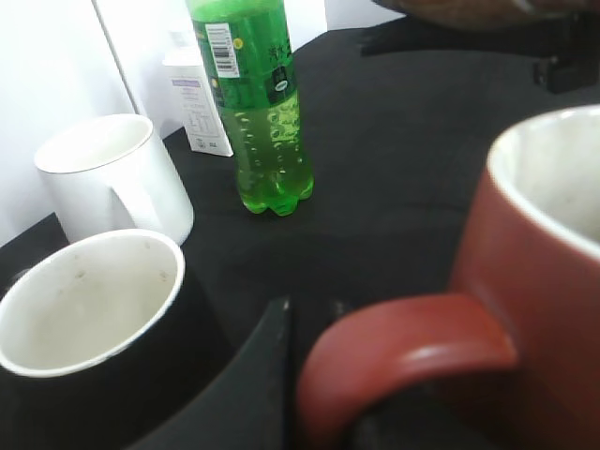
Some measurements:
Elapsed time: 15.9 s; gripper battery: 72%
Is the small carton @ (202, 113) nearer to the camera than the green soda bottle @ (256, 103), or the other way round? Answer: green soda bottle
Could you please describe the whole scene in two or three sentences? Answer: Several mugs stand on a dark surface, including a white one on the left and a red one close to the camera on the right. A green plastic bottle and a white carton stand farther back, near a pale background.
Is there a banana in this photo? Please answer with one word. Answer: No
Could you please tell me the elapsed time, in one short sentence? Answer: The elapsed time is 15.9 s.
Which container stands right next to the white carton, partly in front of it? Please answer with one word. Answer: Bottle
